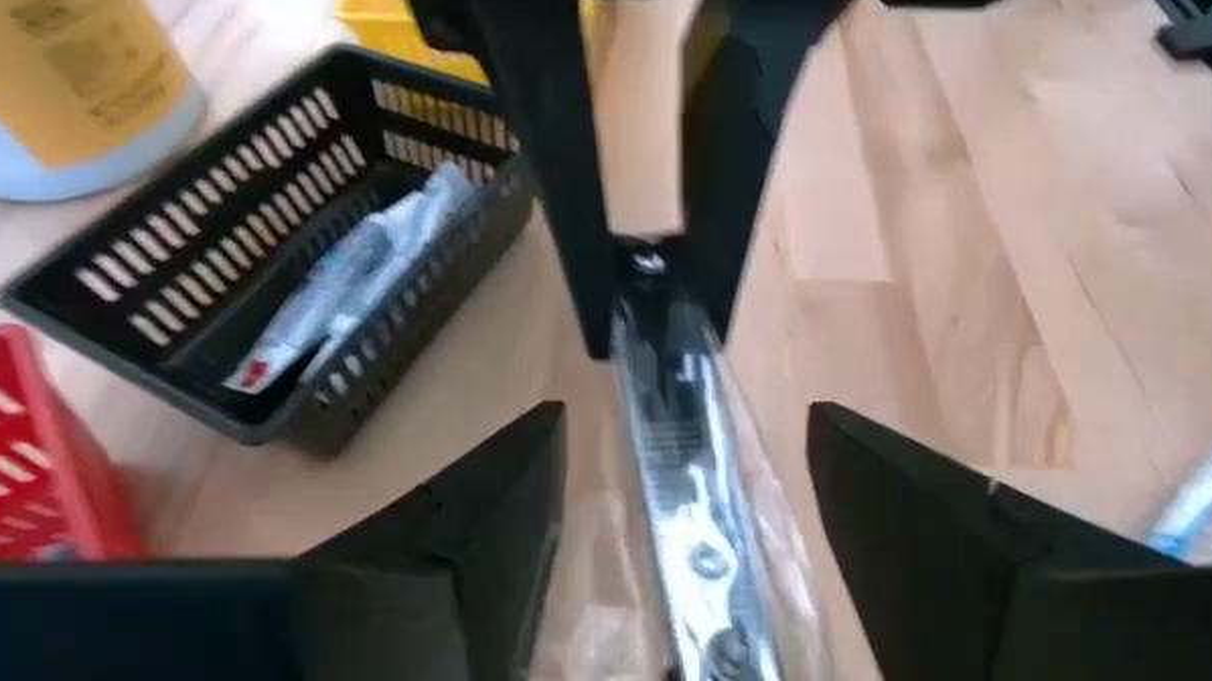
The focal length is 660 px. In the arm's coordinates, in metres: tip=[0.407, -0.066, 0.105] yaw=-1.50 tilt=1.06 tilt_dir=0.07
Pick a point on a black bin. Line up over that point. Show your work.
Black bin: at (161, 292)
Where the gripper would land: (666, 626)
Offset right in the image ~ -0.176 m
Offset up in the image ~ 0.101 m
Image right, in the arm's axes = (cos(yaw), sin(yaw)) = (cos(-1.50), sin(-1.50)) = (0.071, -0.997)
Image up, in the arm's axes = (-sin(yaw), cos(yaw)) = (0.997, 0.071)
Move = offset right * image right + offset up * image up = -0.176 * (0.071, -0.997) + 0.101 * (0.997, 0.071) = (0.088, 0.183) m
New position = tip + move = (0.407, -0.066) + (0.088, 0.183) = (0.495, 0.117) m
Length of the move = sqrt(0.088**2 + 0.183**2) = 0.203 m
Lined up before the move (within 0.02 m)? 0.203 >= 0.02, so no
